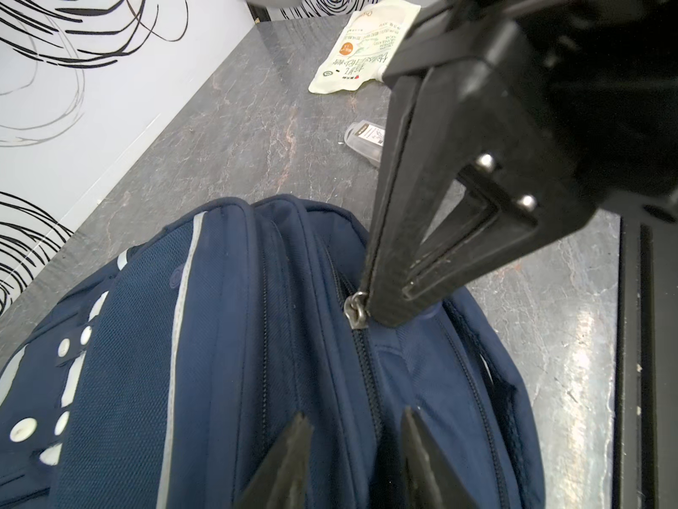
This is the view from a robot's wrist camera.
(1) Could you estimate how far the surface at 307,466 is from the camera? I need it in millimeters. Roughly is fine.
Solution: 88 millimetres
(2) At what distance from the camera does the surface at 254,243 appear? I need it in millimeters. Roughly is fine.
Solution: 154 millimetres
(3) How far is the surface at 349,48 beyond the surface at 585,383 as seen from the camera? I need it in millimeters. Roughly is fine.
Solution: 307 millimetres
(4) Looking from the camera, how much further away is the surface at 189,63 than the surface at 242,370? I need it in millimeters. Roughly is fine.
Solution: 513 millimetres
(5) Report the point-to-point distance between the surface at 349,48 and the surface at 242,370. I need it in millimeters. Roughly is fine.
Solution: 551 millimetres
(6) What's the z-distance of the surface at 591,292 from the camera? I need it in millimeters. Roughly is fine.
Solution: 228 millimetres
